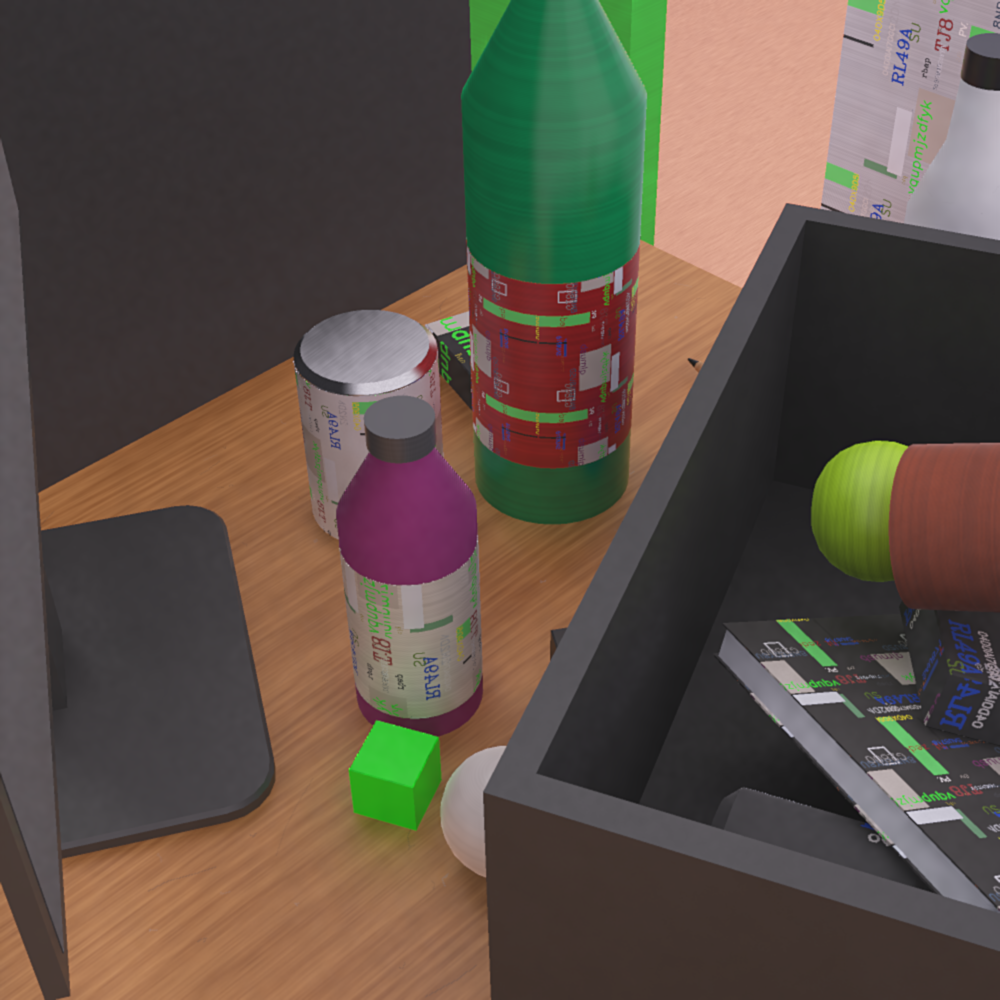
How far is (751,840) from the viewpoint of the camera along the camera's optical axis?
0.476 metres

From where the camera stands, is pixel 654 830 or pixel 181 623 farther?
pixel 181 623

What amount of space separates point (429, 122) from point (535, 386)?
0.413 meters

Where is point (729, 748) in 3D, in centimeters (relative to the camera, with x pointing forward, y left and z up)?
(72.0, -10.7, -11.6)

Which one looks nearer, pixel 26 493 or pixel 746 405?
pixel 26 493

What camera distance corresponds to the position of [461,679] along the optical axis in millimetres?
718

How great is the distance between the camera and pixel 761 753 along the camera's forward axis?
718mm

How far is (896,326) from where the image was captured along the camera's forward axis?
2.552 ft

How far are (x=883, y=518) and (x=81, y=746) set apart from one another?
0.379 meters

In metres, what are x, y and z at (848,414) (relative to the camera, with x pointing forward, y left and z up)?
(0.822, -0.186, 0.046)

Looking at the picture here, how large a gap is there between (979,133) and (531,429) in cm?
27.2

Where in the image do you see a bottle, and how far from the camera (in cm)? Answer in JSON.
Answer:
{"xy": [411, 575], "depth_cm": 66.3}

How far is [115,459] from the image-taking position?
2.947 feet

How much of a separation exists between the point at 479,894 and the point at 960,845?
0.689 ft

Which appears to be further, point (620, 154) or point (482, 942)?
point (620, 154)

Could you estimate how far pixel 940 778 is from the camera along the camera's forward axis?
1.957 feet

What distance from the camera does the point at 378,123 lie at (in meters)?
1.095

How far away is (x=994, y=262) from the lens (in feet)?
2.416
